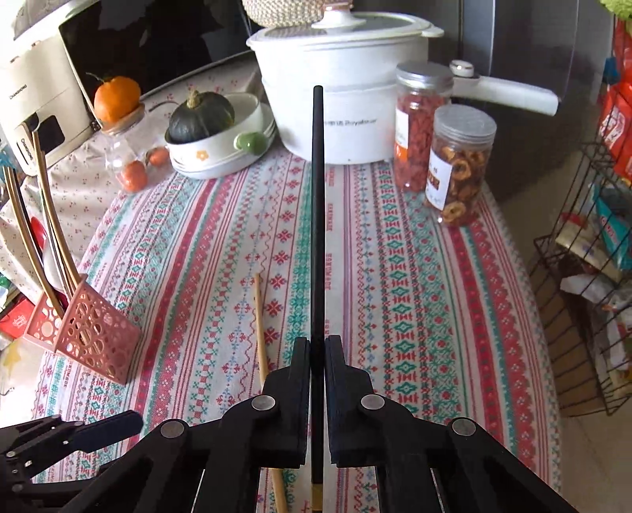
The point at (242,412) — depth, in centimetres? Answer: 7.3 centimetres.
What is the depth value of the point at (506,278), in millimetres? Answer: 248 millimetres.
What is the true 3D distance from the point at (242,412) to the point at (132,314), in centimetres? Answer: 29.0 centimetres.
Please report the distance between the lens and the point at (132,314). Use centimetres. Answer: 28.7 centimetres.
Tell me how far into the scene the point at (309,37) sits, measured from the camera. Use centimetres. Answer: 22.6 centimetres.
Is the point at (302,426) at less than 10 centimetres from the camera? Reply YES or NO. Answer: YES.
